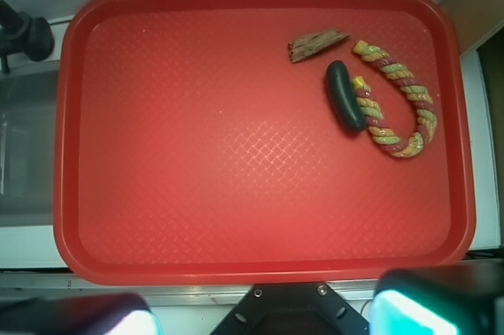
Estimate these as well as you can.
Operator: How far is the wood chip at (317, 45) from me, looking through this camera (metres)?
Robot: 0.288 m
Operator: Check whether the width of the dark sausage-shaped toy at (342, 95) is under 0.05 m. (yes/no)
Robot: Yes
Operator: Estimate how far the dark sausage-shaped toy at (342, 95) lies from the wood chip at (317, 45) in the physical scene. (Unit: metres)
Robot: 0.060 m
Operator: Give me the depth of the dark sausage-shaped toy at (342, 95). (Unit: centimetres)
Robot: 27.8 cm
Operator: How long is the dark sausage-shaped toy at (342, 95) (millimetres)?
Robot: 72 mm
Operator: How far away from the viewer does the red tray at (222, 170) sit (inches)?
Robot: 11.4 in
